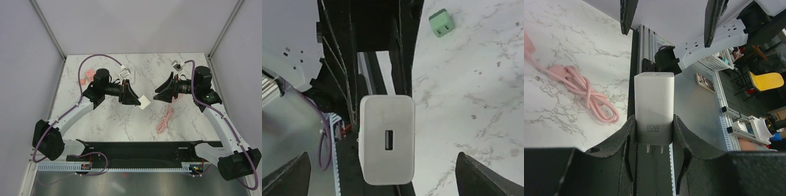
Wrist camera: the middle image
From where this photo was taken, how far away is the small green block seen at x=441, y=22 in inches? 24.2
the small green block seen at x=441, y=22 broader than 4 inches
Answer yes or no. No.
